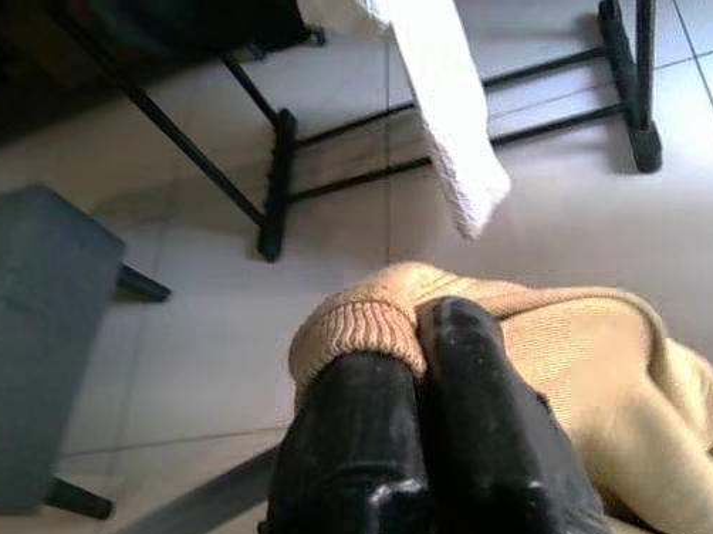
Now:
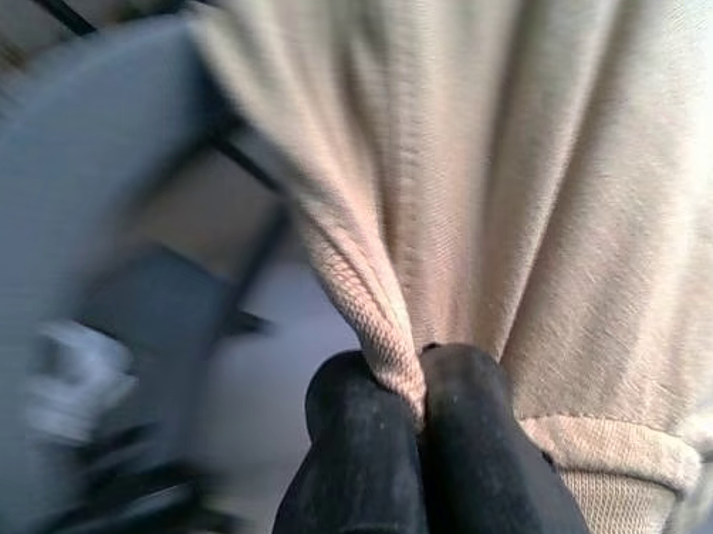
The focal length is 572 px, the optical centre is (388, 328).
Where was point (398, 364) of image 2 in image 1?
moved
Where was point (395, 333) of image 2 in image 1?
moved
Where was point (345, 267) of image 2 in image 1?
moved
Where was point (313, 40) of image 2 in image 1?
out of view
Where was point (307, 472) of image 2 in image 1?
on the gripper
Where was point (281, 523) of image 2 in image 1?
on the gripper
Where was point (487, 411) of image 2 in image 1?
on the gripper
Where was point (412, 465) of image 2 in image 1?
on the gripper
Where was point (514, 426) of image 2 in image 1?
on the gripper
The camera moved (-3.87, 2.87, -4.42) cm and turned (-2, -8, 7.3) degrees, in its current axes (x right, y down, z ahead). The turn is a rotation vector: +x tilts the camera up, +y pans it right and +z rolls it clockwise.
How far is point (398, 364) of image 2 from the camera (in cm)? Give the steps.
Match in image 1: it moved, so can't triangulate
Estimated depth ≈ 7.6 cm
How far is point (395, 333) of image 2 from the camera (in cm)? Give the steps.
Match in image 1: it moved, so can't triangulate
Estimated depth ≈ 7.9 cm
